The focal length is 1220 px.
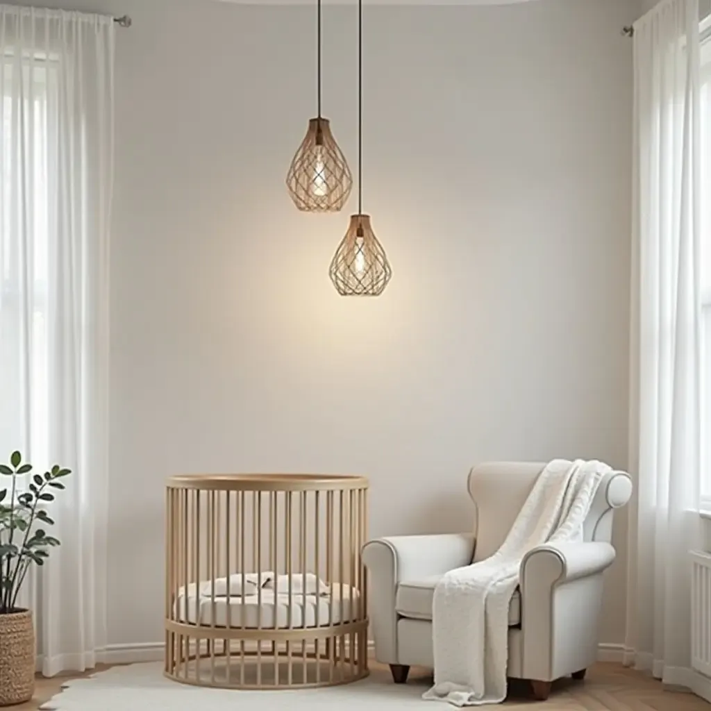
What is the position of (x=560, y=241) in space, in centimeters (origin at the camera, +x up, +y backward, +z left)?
(49, -529, -89)

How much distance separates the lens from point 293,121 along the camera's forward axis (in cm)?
526

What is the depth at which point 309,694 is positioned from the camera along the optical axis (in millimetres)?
4312

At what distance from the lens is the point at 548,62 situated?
531cm

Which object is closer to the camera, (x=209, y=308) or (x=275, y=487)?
(x=275, y=487)

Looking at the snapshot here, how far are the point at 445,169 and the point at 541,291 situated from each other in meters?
0.67

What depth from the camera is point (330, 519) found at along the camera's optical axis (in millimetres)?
4480

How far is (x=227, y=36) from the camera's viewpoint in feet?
17.2

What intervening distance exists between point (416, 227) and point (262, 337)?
817 mm

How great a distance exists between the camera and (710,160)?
14.9ft

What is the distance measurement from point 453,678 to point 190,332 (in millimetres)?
1825

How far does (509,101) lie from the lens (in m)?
5.31

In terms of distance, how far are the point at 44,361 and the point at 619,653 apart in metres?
2.66

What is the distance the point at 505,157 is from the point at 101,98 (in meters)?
1.72

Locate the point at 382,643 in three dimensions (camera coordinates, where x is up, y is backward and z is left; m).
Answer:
(-1.07, -4.53, -0.10)

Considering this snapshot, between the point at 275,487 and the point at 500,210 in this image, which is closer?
the point at 275,487

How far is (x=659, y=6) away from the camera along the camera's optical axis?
4848 millimetres

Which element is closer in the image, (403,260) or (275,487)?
(275,487)

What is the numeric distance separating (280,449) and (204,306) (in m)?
0.69

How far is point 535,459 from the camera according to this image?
5.25 meters

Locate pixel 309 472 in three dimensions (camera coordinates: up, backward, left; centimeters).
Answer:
(-50, -521, 20)
